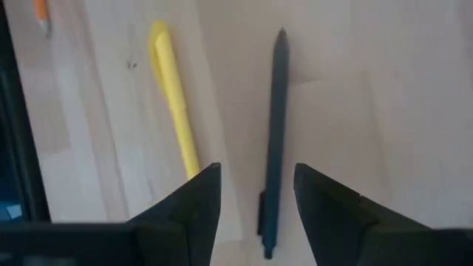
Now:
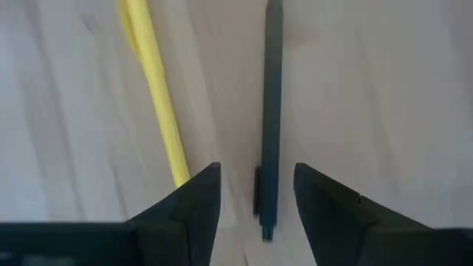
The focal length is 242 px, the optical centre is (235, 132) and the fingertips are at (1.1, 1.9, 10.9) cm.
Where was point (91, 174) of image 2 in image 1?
[133, 184]
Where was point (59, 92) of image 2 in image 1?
[109, 115]
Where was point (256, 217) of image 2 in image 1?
[260, 236]
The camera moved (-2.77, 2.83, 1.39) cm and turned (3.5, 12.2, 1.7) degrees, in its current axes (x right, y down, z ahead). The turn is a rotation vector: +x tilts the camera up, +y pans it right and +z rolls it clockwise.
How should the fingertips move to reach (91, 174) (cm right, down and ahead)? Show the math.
Same point in image 1: (133, 184)
Lens distortion: small
Corrected for the turn = (133, 184) rotated by (-3.5, -12.2, -1.7) degrees = (65, 212)
Shift in y = 212 − 174 = 38 px
Pixels from centre = 212 − 132 = 80 px
Depth = (focal length × move down − pixels from centre × move ahead) ÷ shift = (242 × 2.83 − 80 × 1.39) ÷ 38 = (684.86 − 111.2) ÷ 38 = 573.66 ÷ 38 = 15.1 cm
Right of the camera = (x − centre x) × depth ÷ focal length = (91 − 235) × 15.1 ÷ 242 = -9.0 cm
Down from the camera = (y − centre y) × depth ÷ focal length = (174 − 132) × 15.1 ÷ 242 = 2.6 cm
From the fingertips = (right, down, depth) − fingertips = (-9.0, 2.6, 15.1) − (1.1, 1.9, 10.9) = (-10.1, 0.7, 4.2) cm
Would the fingertips close on that exact spot? no
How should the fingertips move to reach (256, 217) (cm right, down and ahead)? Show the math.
Same point in image 1: (260, 236)
Lens distortion: small
Corrected for the turn = (260, 236) rotated by (-3.5, -12.2, -1.7) degrees = (212, 254)
Shift in x = 212 − 256 = -44 px
Pixels from centre = 212 − 235 = -23 px
Depth = (focal length × move right − pixels from centre × move ahead) ÷ shift = (242 × (-2.77) − (-23) × 1.39) ÷ (-44) = (-670.34 − (-31.97)) ÷ (-44) = -638.37 ÷ (-44) = 14.5 cm
Right of the camera = (x − centre x) × depth ÷ focal length = (256 − 235) × 14.5 ÷ 242 = 1.3 cm
Down from the camera = (y − centre y) × depth ÷ focal length = (217 − 132) × 14.5 ÷ 242 = 5.1 cm
From the fingertips = (right, down, depth) − fingertips = (1.3, 5.1, 14.5) − (1.1, 1.9, 10.9) = (0.2, 3.2, 3.6) cm
Would the fingertips close on that exact spot? no
